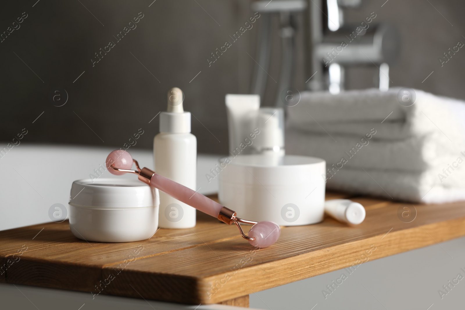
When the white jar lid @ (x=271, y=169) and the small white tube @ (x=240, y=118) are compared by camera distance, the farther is the small white tube.
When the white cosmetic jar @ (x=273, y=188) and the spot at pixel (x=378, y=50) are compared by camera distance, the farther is the spot at pixel (x=378, y=50).
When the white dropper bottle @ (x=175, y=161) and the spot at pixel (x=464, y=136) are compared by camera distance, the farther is the spot at pixel (x=464, y=136).
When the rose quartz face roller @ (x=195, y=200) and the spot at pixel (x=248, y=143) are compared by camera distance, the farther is the spot at pixel (x=248, y=143).
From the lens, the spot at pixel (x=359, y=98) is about 773 millimetres away.
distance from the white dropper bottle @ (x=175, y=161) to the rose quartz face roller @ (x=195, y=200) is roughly 45 millimetres
